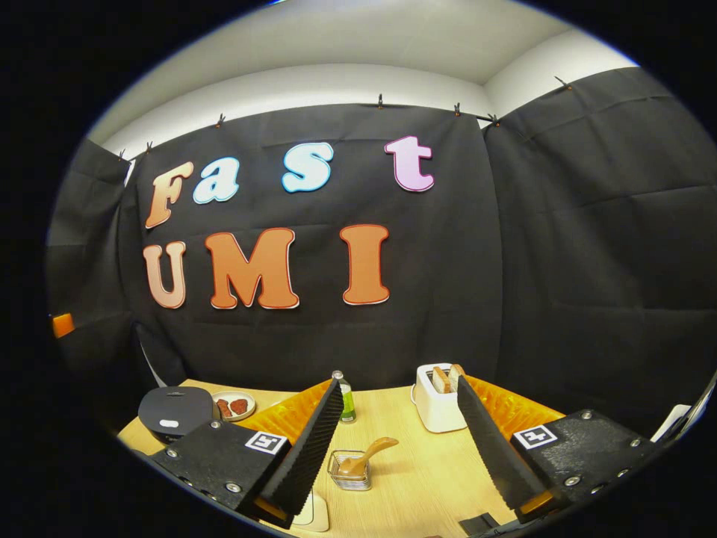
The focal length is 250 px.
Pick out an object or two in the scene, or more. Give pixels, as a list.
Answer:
- chopstick holder (350, 471)

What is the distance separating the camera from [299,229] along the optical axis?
81.6cm

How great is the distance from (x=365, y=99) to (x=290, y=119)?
0.358 metres

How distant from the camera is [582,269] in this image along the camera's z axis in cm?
47.6

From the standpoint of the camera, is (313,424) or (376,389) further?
(376,389)

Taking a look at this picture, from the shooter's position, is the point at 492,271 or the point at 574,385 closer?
the point at 574,385

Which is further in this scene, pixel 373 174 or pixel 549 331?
pixel 373 174

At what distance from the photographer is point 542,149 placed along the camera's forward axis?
0.593 m

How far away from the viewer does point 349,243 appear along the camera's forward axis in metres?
0.822

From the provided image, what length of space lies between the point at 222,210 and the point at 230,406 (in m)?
0.817

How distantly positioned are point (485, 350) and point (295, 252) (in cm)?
84.8

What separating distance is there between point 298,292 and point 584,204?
1012mm

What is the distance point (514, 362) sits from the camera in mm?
716

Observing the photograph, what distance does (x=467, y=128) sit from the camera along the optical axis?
0.857 m

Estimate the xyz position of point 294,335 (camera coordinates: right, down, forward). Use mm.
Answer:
(-237, 270, 817)

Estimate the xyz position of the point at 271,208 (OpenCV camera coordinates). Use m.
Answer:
(-0.325, -0.251, 0.817)

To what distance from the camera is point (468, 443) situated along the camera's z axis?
39.7cm

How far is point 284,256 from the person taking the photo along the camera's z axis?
2.663ft
